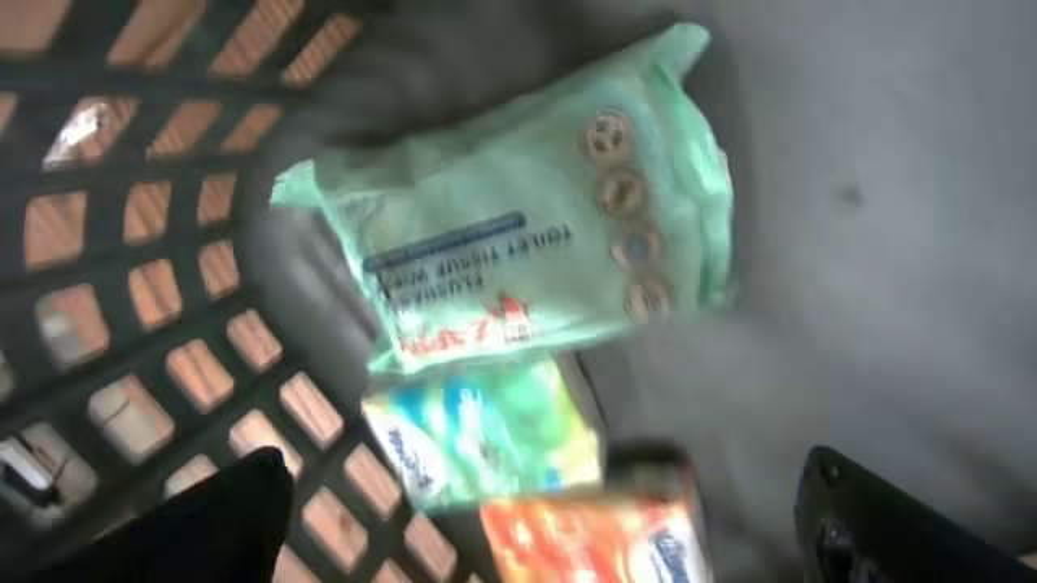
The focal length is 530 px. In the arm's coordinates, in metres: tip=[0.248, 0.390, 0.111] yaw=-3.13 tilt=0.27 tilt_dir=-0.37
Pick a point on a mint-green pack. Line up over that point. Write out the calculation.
Mint-green pack: pixel (530, 225)
Where the gripper would land: (571, 336)
Offset right in the picture ≈ -0.012 m
Offset up in the picture ≈ 0.032 m
Picture right, in the arm's axes = (cos(yaw), sin(yaw)) = (cos(-3.13), sin(-3.13)) = (-1.000, -0.012)
Picture up, in the arm's axes = (-sin(yaw), cos(yaw)) = (0.012, -1.000)
Move = offset right × picture right + offset up × picture up = -0.012 × (-1.000, -0.012) + 0.032 × (0.012, -1.000) = (0.012, -0.032) m
Target = tip + move = (0.248, 0.390) + (0.012, -0.032) = (0.260, 0.358) m
Distance to move = √(0.012² + (-0.032)²) = 0.034 m
Already lined up (within 0.02 m)? 0.034 ≥ 0.02, so no
